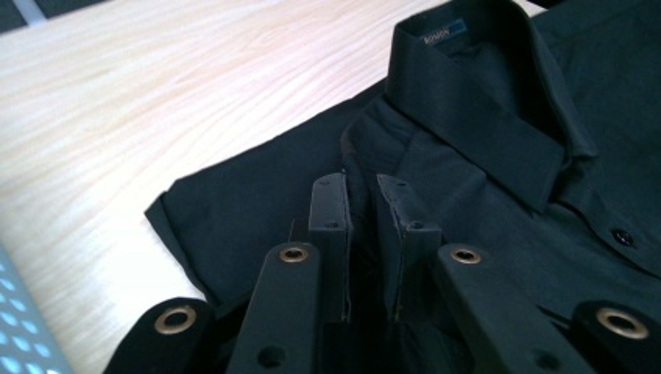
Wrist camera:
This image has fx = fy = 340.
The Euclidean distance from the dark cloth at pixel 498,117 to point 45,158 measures 31.9 centimetres.
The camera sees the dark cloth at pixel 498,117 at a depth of 20.4 centimetres.
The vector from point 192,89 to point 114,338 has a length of 20.8 centimetres.
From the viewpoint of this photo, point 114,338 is 18.6 centimetres away.
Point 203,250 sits 21.1 centimetres from the camera.
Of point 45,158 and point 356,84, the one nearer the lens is point 45,158.
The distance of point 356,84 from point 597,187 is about 20.6 centimetres.
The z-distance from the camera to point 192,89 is 30.3 centimetres.
